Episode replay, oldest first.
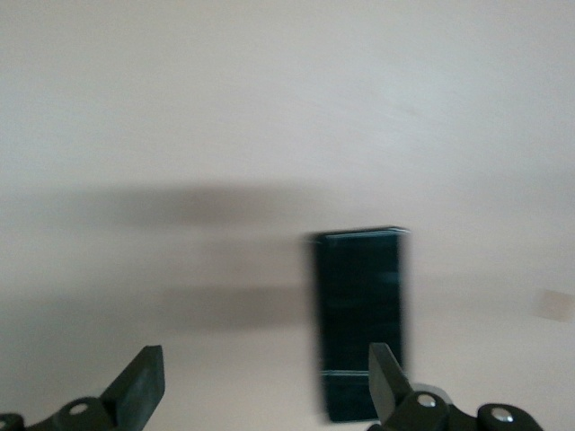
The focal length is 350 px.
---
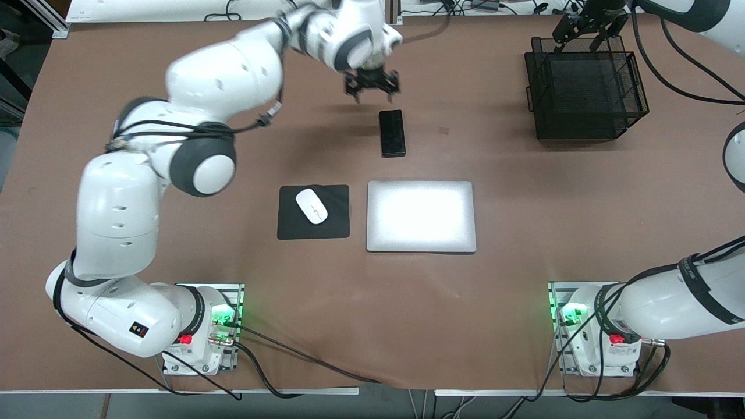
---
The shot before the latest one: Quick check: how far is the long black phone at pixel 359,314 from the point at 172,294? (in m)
0.147 meters
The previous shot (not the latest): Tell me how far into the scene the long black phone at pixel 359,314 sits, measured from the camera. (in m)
0.276 meters
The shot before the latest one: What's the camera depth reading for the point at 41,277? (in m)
0.261 meters
